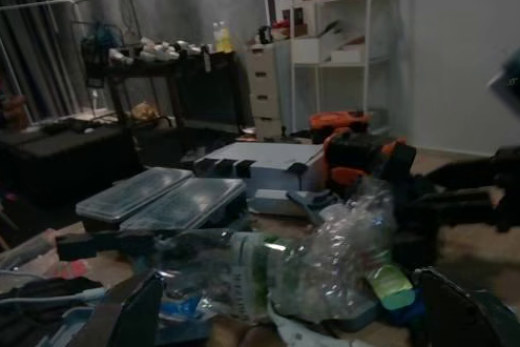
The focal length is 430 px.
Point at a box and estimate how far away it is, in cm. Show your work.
Location: (102, 212)
Opposite edges: (83, 222), (188, 171)
Apparent size = sqrt((188 - 83)^2 + (222 - 171)^2) = 117 px
True size ≈ 15.9 cm
Depth = focal length * true size / apparent size = 430 * 15.9 / 117 = 58.4 cm
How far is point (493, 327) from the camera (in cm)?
7.6
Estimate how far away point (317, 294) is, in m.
0.335
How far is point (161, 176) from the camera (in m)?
0.617
